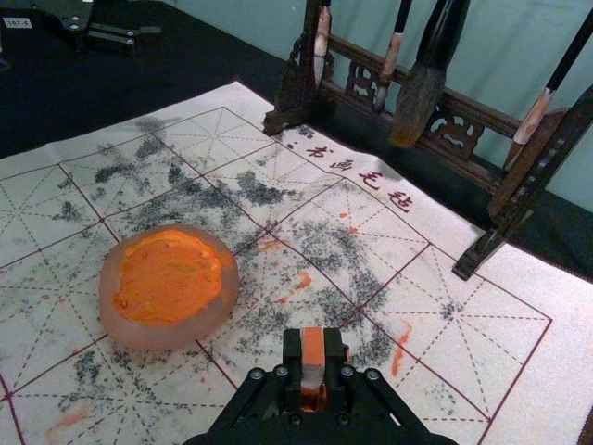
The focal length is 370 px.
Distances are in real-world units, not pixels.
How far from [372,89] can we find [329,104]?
0.105 metres

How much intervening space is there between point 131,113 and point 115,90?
6.5 cm

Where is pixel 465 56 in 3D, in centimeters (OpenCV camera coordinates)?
(17.9, -17.4, 37.8)

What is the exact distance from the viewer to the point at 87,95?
0.446 metres

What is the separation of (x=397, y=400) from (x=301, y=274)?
15.6cm

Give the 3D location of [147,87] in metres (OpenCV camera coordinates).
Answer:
(-0.191, -0.176, 0.472)

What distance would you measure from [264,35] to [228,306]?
0.483 metres

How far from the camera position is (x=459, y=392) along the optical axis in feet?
0.727

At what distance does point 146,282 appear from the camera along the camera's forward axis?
24.8cm

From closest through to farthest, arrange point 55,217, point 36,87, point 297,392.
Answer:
1. point 297,392
2. point 55,217
3. point 36,87

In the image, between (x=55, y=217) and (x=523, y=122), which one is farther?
(x=55, y=217)

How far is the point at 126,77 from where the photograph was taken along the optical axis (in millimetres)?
488

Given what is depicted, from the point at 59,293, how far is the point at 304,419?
0.226 metres

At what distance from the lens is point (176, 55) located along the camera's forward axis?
55.0 centimetres

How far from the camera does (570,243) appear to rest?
0.316 metres

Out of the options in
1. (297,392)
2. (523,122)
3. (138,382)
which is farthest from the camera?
(523,122)

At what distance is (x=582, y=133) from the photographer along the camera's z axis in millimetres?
224

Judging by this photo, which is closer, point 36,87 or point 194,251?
point 194,251

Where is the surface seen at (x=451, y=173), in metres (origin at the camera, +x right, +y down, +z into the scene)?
(0.163, -0.050, 0.376)

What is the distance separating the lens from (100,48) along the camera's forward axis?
0.307m

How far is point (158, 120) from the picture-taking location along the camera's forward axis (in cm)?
42.0

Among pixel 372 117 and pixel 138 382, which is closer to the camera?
pixel 138 382

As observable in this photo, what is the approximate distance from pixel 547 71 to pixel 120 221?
40.4 cm
